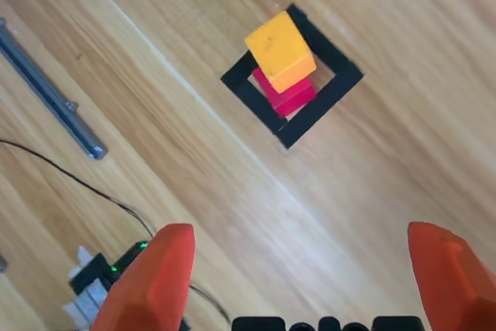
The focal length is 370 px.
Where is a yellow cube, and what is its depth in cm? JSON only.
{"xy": [279, 49], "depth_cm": 28.8}
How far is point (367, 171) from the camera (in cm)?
35.8
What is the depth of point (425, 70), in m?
0.345
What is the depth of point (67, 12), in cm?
40.8
